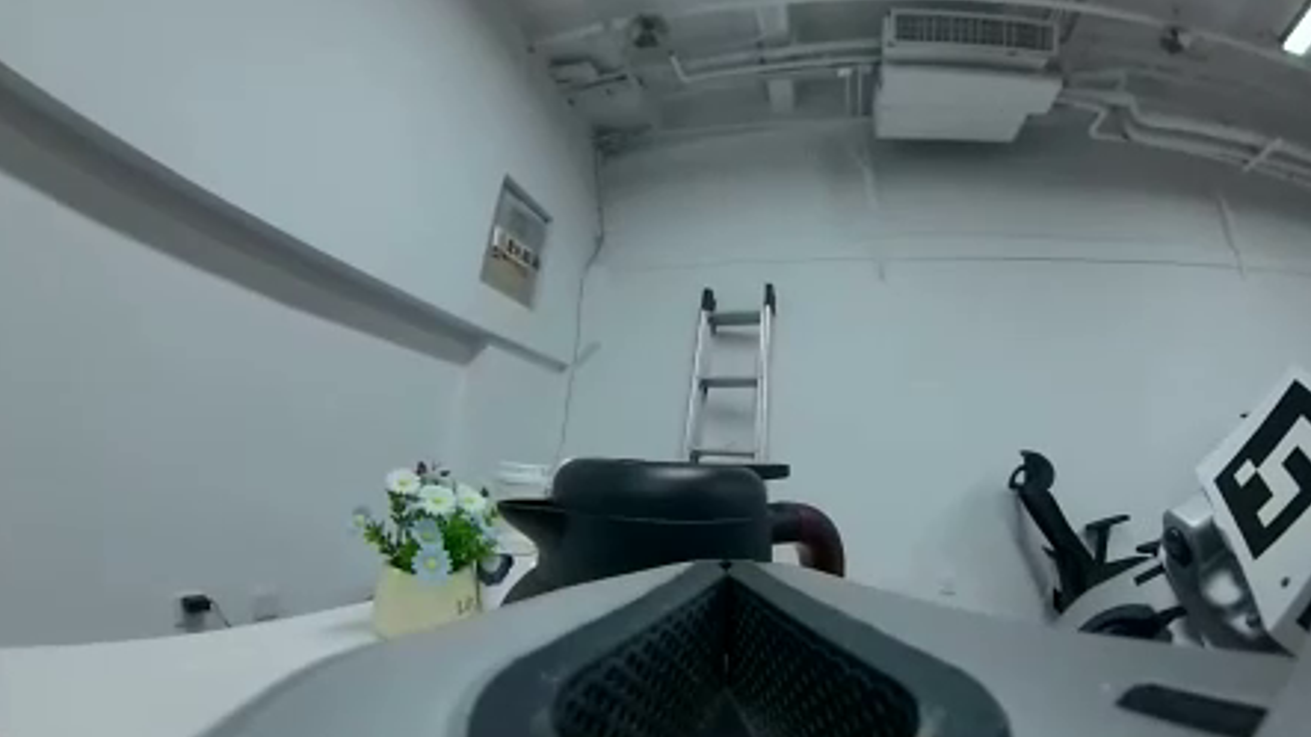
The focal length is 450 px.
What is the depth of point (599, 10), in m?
1.890
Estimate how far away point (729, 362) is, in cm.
246.9
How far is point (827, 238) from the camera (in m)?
2.573
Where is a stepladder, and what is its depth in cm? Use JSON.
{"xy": [729, 362], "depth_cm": 246.9}
